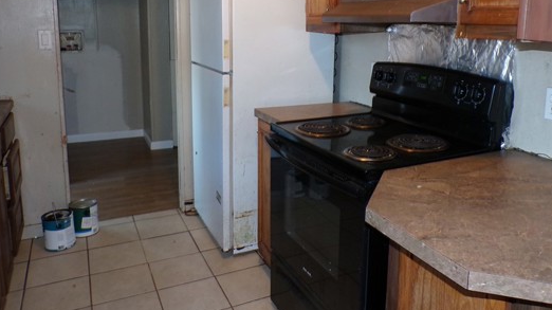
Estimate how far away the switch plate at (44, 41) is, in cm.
283.3
